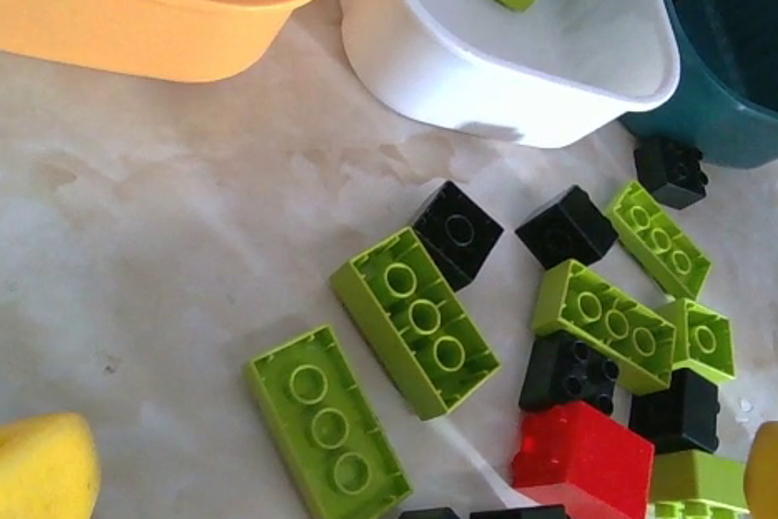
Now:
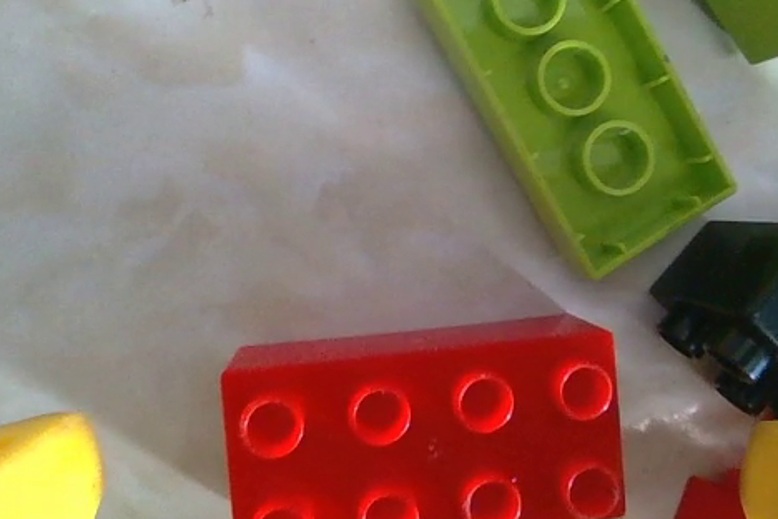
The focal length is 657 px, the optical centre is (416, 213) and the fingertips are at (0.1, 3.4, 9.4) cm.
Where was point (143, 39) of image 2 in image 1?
[81, 394]
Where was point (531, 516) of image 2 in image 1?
out of view
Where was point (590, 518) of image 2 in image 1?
out of view
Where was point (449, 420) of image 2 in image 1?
out of view
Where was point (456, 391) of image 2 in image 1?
out of view
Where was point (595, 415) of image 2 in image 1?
out of view
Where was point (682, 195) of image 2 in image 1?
[387, 495]
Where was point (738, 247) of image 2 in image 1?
out of view
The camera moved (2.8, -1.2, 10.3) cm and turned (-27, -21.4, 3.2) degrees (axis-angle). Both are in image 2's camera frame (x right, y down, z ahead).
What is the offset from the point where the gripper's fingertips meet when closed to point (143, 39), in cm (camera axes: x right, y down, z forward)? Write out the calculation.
Match in image 1: (81, 394)
Lens distortion: small
Without the rotation = (81, 394) rotated by (27, 21.4, -3.2) degrees = (359, 82)
Parallax in x = 359 - 143 = 216 px
Pixels from centre = 359 - 416 = -57 px
Depth = (focal length * move right - pixels from centre * move ahead) / parallax = (657 * 2.8 - (-57) * 10.3) / 216 = (1839.6 - (-587.1)) / 216 = 2426.7 / 216 = 11.2 cm
Right of the camera = (x - centre x) * depth / focal length = (143 - 416) * 11.2 / 657 = -4.7 cm
Down from the camera = (y - centre y) * depth / focal length = (39 - 213) * 11.2 / 657 = -3.0 cm
From the fingertips = (right, down, depth) - fingertips = (-4.7, -3.0, 11.2) - (0.1, 3.4, 9.4) = (-4.8, -6.4, 1.8) cm
Between the fingers? no
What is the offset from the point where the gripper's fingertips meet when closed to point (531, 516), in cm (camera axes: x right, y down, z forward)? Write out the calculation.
Match in image 1: out of view, so can't triangulate
Estimated depth ~ 10.2 cm
Right of the camera = (x - centre x) * depth / focal length = (531 - 416) * 10.2 / 657 = 1.8 cm
Down from the camera = (y - centre y) * depth / focal length = (516 - 213) * 10.2 / 657 = 4.7 cm
From the fingertips = (right, down, depth) - fingertips = (1.8, 4.7, 10.2) - (0.1, 3.4, 9.4) = (1.7, 1.3, 0.8) cm
Between the fingers? maybe
